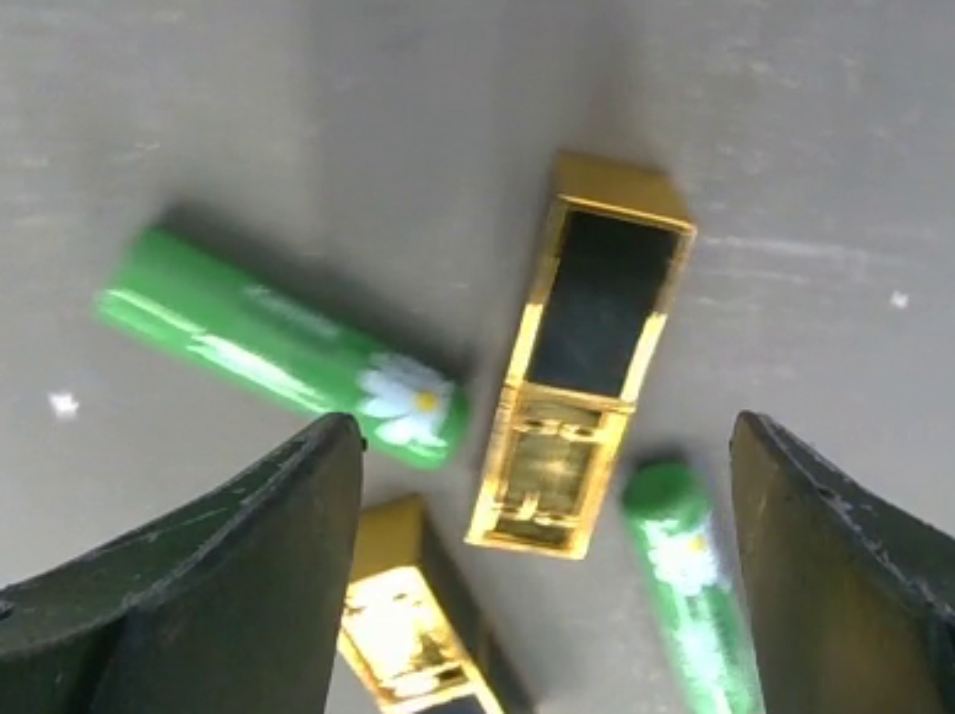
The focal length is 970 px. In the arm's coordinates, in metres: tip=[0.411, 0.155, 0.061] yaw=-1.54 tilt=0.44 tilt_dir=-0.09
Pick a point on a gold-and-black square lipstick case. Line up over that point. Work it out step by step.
Gold-and-black square lipstick case: pixel (622, 231)
Going straight down, the gripper lands at: (539, 363)
Offset right in the picture: about 0.014 m
Offset up in the picture: about 0.025 m
Picture right, in the arm's axes = (cos(yaw), sin(yaw)) = (cos(-1.54), sin(-1.54)) = (0.031, -1.000)
Picture up, in the arm's axes = (-sin(yaw), cos(yaw)) = (1.000, 0.031)
Move = offset right * picture right + offset up * picture up = 0.014 * (0.031, -1.000) + 0.025 * (1.000, 0.031) = (0.025, -0.013) m
New position = tip + move = (0.411, 0.155) + (0.025, -0.013) = (0.436, 0.142) m
Distance to move = sqrt(0.025^2 + (-0.013)^2) = 0.028 m
Lined up to begin with (within 0.02 m)? 0.028 >= 0.02, so no
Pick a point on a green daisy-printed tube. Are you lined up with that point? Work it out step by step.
Green daisy-printed tube: pixel (173, 295)
Going straight down, the gripper lands at: (539, 363)
Offset right in the picture: about -0.064 m
Offset up in the picture: about 0.011 m
Picture right, in the arm's axes = (cos(yaw), sin(yaw)) = (cos(-1.54), sin(-1.54)) = (0.031, -1.000)
Picture up, in the arm's axes = (-sin(yaw), cos(yaw)) = (1.000, 0.031)
Move = offset right * picture right + offset up * picture up = -0.064 * (0.031, -1.000) + 0.011 * (1.000, 0.031) = (0.009, 0.064) m
New position = tip + move = (0.411, 0.155) + (0.009, 0.064) = (0.420, 0.219) m
Distance to move = sqrt(0.009^2 + 0.064^2) = 0.065 m
Lined up (within 0.02 m)? 0.065 >= 0.02, so no
